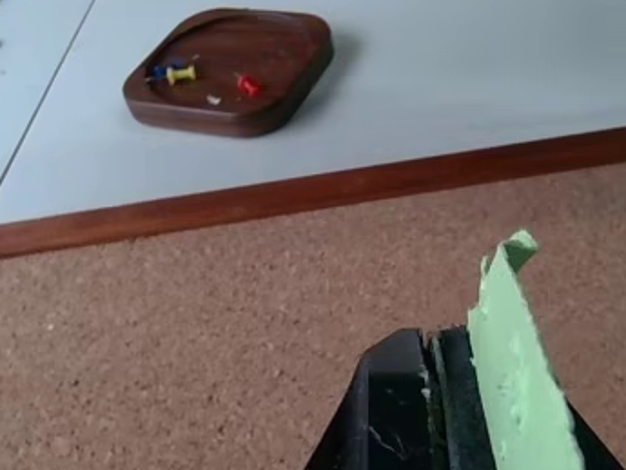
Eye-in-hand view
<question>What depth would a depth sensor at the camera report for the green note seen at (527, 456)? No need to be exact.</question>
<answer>Roughly 6 cm.</answer>
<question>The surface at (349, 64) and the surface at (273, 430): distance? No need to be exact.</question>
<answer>Straight line: 22 cm.</answer>
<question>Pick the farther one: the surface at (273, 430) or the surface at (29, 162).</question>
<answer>The surface at (29, 162) is further away.</answer>
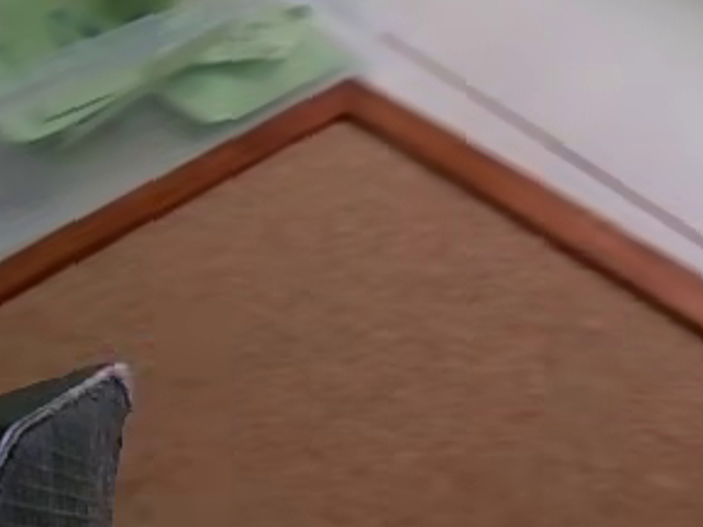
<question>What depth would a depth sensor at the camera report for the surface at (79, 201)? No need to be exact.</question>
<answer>Roughly 35 cm.</answer>
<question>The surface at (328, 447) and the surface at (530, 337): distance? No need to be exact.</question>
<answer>Straight line: 7 cm.</answer>
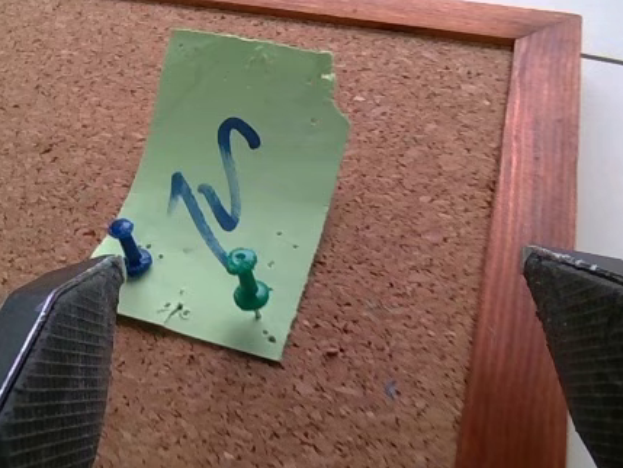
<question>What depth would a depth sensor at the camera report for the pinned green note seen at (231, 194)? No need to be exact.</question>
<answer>Roughly 14 cm.</answer>
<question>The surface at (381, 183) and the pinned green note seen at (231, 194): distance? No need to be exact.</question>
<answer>Straight line: 4 cm.</answer>
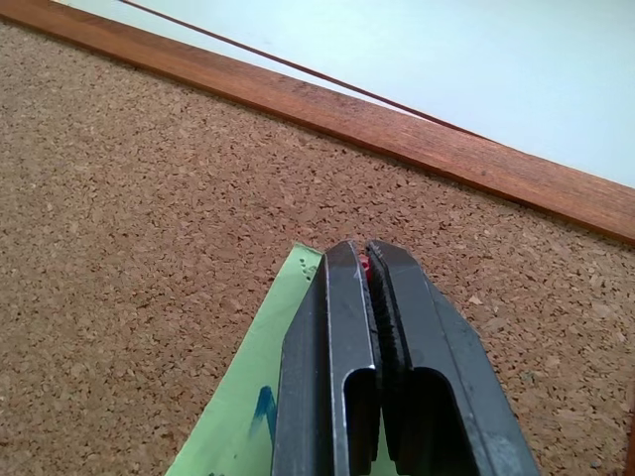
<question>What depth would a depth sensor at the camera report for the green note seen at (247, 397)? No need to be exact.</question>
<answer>Roughly 9 cm.</answer>
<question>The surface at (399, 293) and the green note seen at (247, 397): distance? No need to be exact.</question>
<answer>Straight line: 5 cm.</answer>
